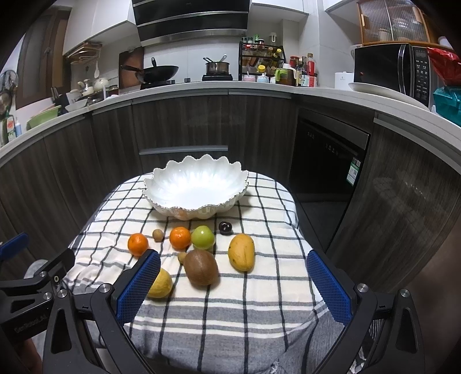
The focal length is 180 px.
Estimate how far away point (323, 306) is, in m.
0.228
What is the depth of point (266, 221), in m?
0.421
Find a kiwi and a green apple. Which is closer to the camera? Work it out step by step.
Kiwi: pixel (200, 266), depth ≈ 26.2 cm
Green apple: pixel (202, 236), depth ≈ 32.8 cm
Depths: 26.2 < 32.8
Closer to the camera: kiwi
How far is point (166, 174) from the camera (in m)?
0.527
